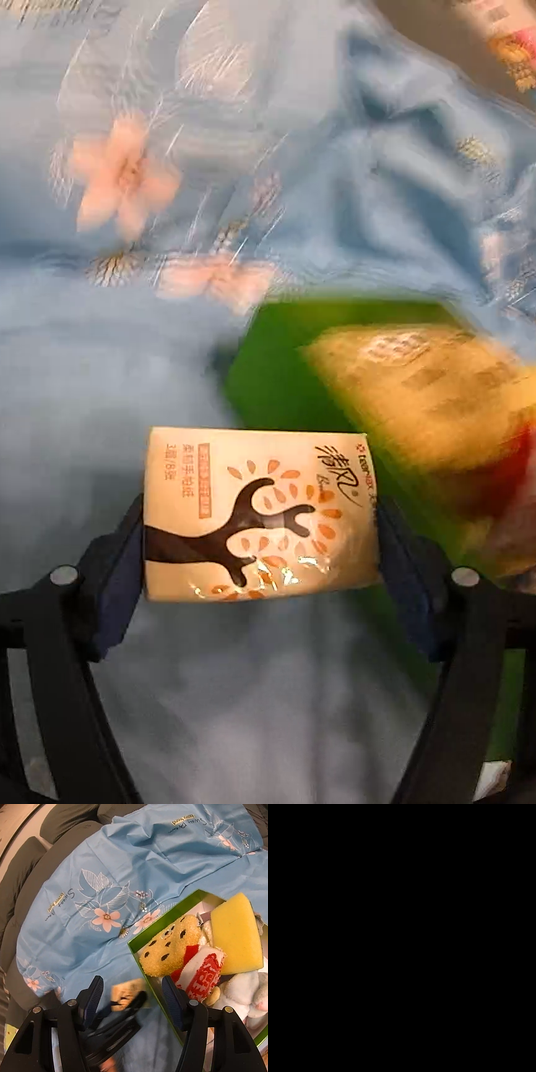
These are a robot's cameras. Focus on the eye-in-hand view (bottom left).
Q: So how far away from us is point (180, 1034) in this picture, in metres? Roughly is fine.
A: ~0.11 metres
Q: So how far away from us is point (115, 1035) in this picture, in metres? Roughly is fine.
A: ~0.11 metres
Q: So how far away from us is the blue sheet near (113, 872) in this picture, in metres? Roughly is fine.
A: ~0.32 metres
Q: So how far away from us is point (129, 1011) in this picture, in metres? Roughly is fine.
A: ~0.15 metres
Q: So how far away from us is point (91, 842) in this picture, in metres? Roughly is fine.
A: ~0.30 metres
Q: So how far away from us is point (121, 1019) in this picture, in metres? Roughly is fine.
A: ~0.13 metres
